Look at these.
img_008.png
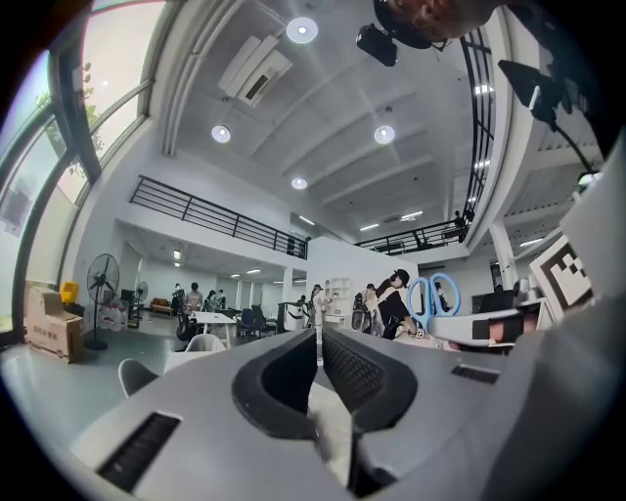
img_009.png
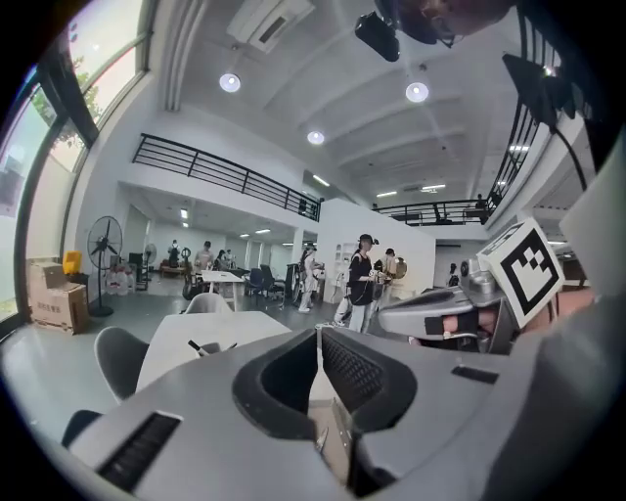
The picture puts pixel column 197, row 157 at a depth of 2.72 m.
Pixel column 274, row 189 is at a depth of 4.41 m.
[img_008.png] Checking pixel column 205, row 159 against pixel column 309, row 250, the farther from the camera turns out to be pixel column 309, row 250.
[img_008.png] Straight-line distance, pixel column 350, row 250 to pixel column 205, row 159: 5.41 m.
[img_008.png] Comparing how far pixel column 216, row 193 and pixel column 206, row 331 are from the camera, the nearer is pixel column 206, row 331.
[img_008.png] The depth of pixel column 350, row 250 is 4.54 m.
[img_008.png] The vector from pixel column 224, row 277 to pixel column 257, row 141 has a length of 6.08 m.
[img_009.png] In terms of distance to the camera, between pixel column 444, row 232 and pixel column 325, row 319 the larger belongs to pixel column 444, row 232.
